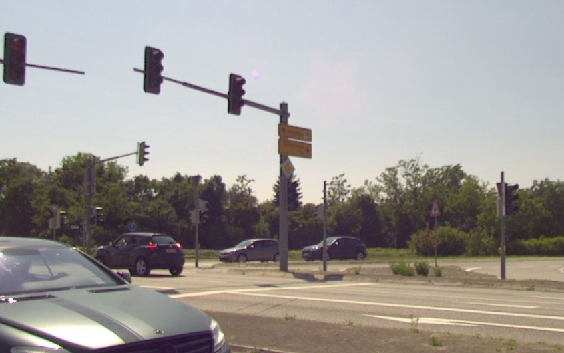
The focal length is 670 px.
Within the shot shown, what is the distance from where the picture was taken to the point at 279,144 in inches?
1012

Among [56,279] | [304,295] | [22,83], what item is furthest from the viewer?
[22,83]

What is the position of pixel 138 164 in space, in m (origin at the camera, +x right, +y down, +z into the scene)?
(-8.24, -0.66, 38.45)

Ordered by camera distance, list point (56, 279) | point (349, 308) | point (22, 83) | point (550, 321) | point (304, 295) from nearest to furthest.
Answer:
point (56, 279) → point (550, 321) → point (349, 308) → point (304, 295) → point (22, 83)

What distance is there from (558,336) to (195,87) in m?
16.4

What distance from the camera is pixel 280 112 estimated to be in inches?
1024

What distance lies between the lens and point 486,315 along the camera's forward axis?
10663 mm

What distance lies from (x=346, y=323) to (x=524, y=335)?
2.64m

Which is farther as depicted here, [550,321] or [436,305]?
[436,305]

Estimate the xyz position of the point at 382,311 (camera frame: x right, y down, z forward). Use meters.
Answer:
(1.72, 2.24, 11.19)

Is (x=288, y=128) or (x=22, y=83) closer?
(x=22, y=83)

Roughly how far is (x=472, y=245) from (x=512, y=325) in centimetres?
6540

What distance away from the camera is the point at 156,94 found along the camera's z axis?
69.0ft

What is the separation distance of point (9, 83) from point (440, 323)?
1446cm

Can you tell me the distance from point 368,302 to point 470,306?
1.93 meters

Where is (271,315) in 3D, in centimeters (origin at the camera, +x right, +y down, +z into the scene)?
(-18, 228, 1112)

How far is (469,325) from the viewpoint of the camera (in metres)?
9.40

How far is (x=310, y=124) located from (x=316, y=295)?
12.8 meters

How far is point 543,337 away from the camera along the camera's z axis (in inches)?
334

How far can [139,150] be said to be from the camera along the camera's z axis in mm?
38530

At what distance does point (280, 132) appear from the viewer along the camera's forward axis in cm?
2577

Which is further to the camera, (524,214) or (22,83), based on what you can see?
(524,214)

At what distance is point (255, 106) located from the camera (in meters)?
25.0
